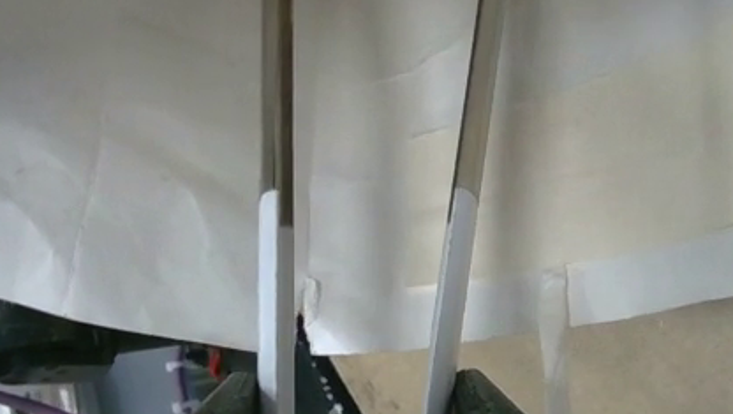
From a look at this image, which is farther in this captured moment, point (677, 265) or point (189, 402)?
point (189, 402)

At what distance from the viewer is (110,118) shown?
177 millimetres

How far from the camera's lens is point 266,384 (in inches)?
5.24

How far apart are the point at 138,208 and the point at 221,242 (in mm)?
21

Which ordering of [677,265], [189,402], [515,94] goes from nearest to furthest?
1. [677,265]
2. [515,94]
3. [189,402]

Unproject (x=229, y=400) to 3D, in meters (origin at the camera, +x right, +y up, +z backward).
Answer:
(-0.022, -0.031, -0.119)

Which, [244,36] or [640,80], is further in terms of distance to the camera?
[244,36]

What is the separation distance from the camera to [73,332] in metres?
0.37

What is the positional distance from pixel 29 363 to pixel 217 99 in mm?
243

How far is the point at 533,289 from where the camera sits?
166 millimetres

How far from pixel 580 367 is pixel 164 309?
0.12 metres

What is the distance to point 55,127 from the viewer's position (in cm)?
17.6

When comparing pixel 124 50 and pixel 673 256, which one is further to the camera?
pixel 124 50

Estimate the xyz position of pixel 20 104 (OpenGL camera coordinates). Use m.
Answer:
(-0.078, 0.023, -0.174)

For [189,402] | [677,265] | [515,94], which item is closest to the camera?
[677,265]

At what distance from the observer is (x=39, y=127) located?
0.17 m

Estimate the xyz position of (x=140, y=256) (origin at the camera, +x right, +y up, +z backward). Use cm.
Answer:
(-5.3, -1.2, -17.9)

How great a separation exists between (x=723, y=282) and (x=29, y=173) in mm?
150

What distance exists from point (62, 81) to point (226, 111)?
3.7cm

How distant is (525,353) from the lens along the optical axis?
0.772 ft

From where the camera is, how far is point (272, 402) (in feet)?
0.43

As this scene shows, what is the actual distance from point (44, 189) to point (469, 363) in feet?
0.49

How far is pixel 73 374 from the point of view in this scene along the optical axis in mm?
389
